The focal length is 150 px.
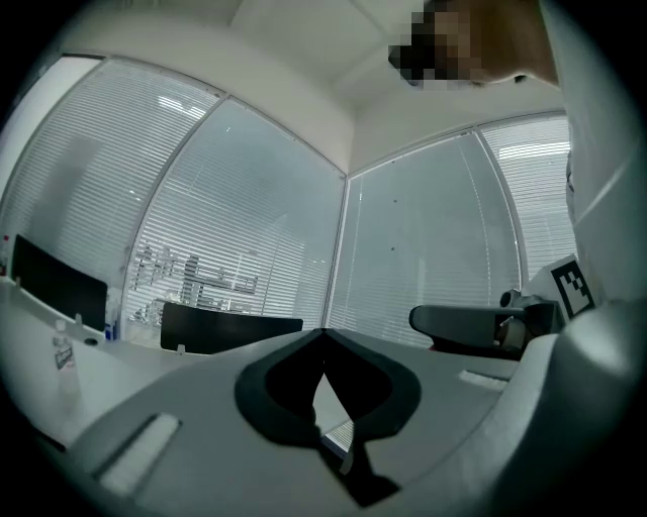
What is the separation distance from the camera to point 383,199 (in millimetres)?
1001

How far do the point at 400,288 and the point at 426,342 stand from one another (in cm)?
31.5

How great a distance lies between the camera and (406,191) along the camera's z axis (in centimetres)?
88.6

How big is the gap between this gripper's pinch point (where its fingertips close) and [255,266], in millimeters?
777

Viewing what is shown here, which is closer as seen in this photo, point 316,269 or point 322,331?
point 322,331

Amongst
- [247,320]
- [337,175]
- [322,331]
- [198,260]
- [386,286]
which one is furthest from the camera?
[337,175]

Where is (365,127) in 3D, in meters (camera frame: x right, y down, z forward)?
(0.455, -1.382, 1.325)

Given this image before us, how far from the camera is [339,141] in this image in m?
1.281

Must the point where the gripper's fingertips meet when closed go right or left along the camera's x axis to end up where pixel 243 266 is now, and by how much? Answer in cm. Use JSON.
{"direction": "left", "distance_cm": 42.7}

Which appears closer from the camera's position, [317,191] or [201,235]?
[201,235]

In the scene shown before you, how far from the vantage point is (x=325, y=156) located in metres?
1.155

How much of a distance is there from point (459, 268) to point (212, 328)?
1.224 meters

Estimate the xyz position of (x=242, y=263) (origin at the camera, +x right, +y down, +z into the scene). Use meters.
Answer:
(-0.424, 0.038, 0.744)

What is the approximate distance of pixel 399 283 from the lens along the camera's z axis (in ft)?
2.614

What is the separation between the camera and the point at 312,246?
3.423 feet

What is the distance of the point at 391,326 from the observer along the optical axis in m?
0.760

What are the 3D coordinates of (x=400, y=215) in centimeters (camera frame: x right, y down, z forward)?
(49.0, -25.5, 88.5)

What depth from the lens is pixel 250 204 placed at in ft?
2.550

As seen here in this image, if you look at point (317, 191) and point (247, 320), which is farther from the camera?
point (317, 191)

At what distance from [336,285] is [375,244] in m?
0.408

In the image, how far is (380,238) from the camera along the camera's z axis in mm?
951

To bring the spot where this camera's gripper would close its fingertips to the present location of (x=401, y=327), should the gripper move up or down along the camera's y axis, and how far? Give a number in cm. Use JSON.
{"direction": "down", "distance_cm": 33.2}

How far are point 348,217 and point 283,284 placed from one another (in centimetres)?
72.1

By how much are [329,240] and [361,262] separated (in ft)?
0.966

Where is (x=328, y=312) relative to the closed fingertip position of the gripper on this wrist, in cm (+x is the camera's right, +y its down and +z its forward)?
(2.8, 36.6, 97.4)

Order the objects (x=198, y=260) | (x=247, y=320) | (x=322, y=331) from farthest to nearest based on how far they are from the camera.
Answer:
1. (x=247, y=320)
2. (x=198, y=260)
3. (x=322, y=331)

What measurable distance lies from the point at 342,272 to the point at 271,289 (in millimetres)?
516
